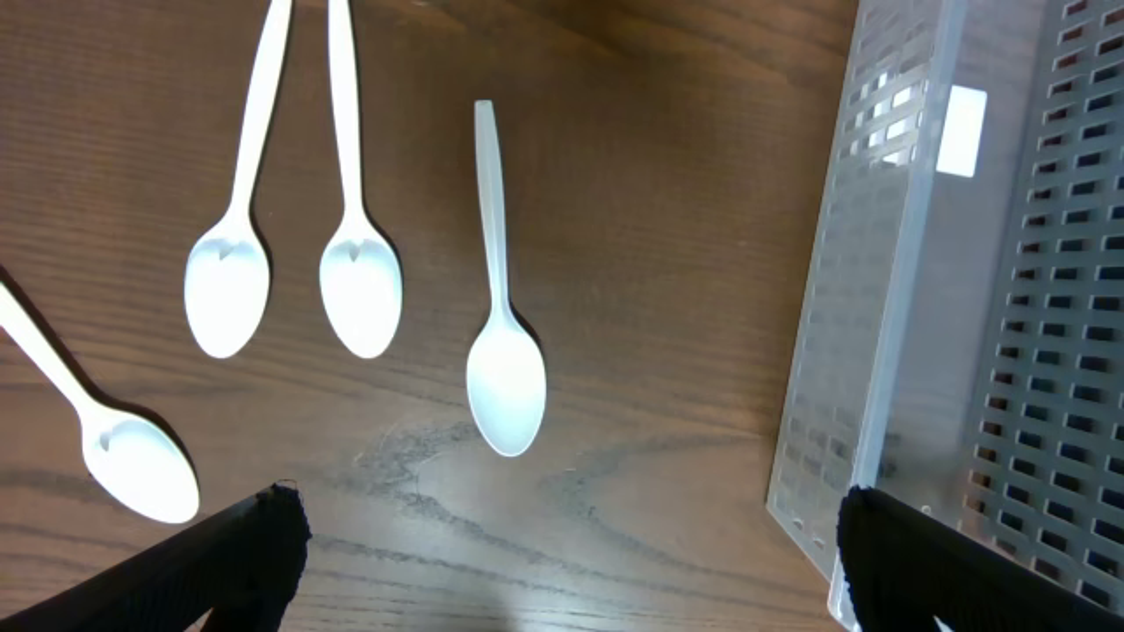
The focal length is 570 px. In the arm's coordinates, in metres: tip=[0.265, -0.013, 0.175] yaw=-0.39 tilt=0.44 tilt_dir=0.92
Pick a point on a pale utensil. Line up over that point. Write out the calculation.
Pale utensil: pixel (504, 378)
Where the gripper would land: (521, 373)
Offset right in the picture ≈ -0.008 m
Offset up in the picture ≈ -0.002 m
Picture right, in the arm's axes = (cos(yaw), sin(yaw)) = (cos(-0.39), sin(-0.39)) = (0.925, -0.380)
Picture up, in the arm's axes = (-sin(yaw), cos(yaw)) = (0.380, 0.925)
Move = offset right × picture right + offset up × picture up = -0.008 × (0.925, -0.380) + (-0.002) × (0.380, 0.925) = (-0.008, 0.001) m
Goal = tip + move = (0.265, -0.013) + (-0.008, 0.001) = (0.257, -0.012) m
Length of the move = √((-0.008)² + 0.001²) = 0.008 m
Lined up to begin with (within 0.02 m)? 0.008 < 0.02, so yes
